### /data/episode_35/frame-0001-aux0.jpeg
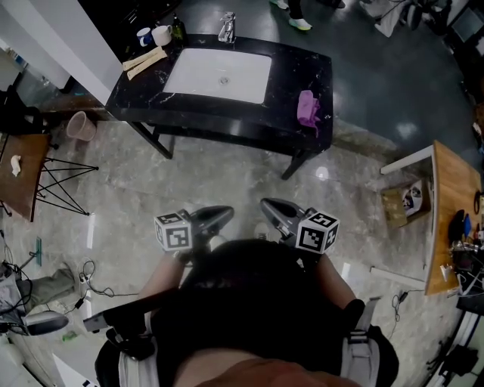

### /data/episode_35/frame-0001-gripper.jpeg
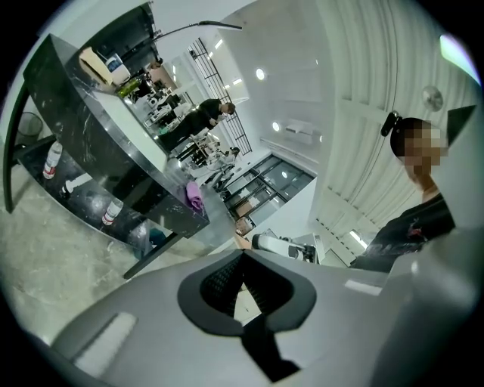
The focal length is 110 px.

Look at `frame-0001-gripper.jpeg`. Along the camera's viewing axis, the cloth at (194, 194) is fifty centimetres out.
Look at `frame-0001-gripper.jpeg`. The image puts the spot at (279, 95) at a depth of four hundred twenty centimetres.
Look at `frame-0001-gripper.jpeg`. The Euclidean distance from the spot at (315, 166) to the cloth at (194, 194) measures five hundred seventy-one centimetres.
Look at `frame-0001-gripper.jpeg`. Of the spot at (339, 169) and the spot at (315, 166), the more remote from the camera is the spot at (315, 166).
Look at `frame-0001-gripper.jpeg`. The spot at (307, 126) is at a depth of four hundred twenty-one centimetres.
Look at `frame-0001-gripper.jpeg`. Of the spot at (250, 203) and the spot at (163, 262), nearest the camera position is the spot at (163, 262).
